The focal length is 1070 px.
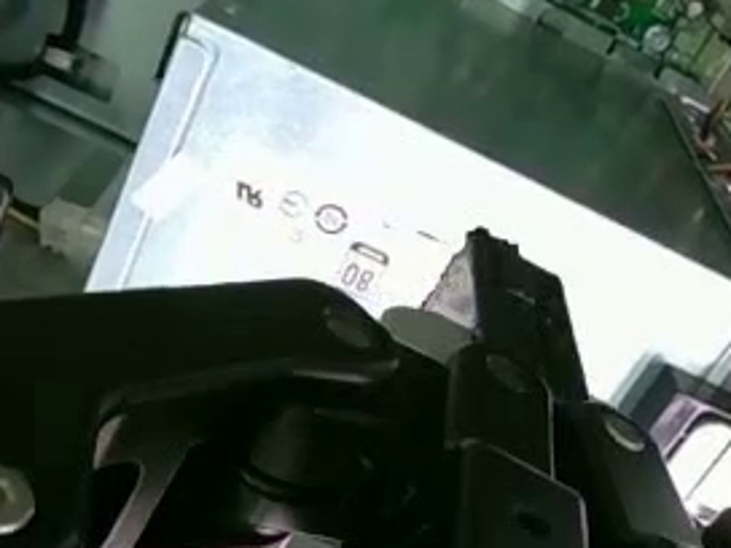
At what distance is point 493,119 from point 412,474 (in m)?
0.145

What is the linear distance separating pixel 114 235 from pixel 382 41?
2.98 inches

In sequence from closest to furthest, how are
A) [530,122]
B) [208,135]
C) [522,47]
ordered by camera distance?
[208,135]
[530,122]
[522,47]

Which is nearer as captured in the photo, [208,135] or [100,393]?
[100,393]

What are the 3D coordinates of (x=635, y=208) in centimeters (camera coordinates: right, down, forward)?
(5.9, -1.4, 23.0)

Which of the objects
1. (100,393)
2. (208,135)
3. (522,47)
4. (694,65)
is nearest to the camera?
(100,393)

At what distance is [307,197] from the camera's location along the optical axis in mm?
219

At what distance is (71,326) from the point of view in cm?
9.5

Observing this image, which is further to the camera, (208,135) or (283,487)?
(208,135)

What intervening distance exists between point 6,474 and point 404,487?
42mm

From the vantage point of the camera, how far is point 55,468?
3.08 inches

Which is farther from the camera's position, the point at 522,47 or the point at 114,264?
the point at 522,47

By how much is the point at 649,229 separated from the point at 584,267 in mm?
16

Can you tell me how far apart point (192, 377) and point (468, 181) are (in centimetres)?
12.8

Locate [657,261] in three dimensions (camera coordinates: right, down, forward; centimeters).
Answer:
(6.1, -0.2, 21.9)

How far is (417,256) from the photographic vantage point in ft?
0.732

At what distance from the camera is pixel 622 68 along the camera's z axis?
353 millimetres

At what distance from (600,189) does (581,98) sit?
0.073 metres

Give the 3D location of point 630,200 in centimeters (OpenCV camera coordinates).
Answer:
(5.8, -1.6, 23.4)

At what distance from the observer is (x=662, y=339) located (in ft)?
0.743

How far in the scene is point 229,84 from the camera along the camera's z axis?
0.691 ft

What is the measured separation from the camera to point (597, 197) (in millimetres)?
225

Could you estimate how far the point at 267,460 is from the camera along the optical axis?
107 millimetres
